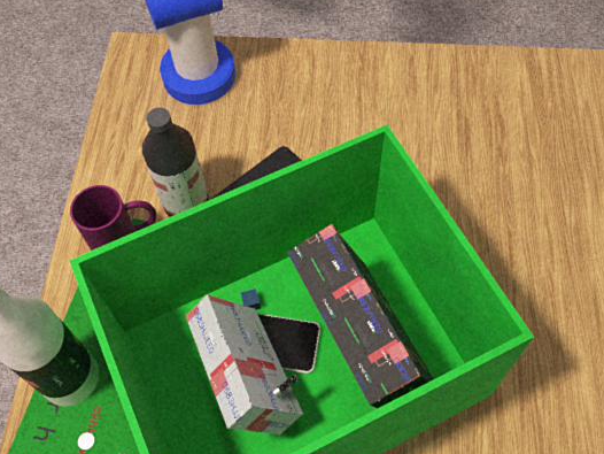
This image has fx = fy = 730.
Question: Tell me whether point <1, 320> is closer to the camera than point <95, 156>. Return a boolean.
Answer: True

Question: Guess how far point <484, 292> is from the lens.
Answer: Depth: 80 centimetres.

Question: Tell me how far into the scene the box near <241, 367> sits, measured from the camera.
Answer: About 84 centimetres.

